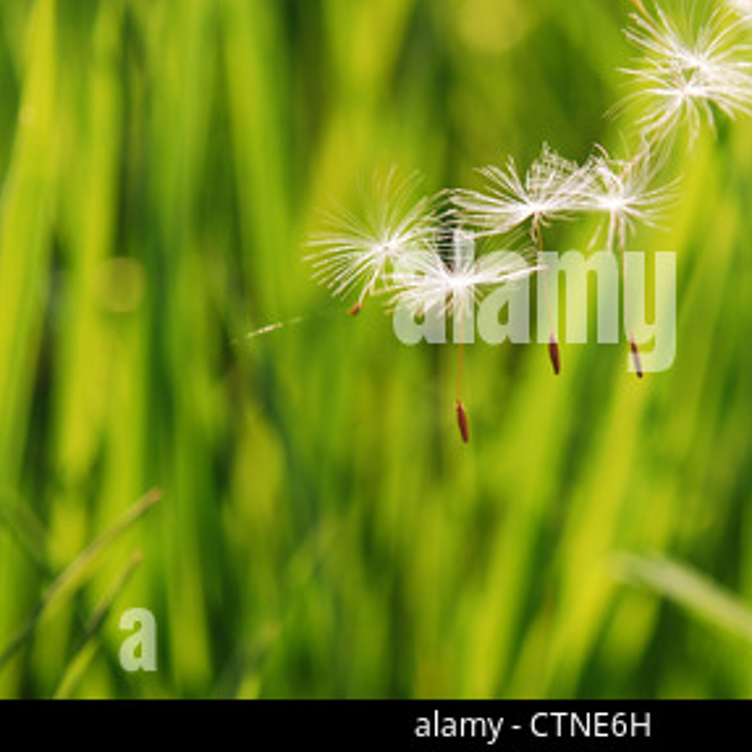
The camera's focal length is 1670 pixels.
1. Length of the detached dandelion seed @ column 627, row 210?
0.015 metres.
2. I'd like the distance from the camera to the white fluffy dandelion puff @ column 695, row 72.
0.114 metres.
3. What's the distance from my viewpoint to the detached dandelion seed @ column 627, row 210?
0.110 metres.
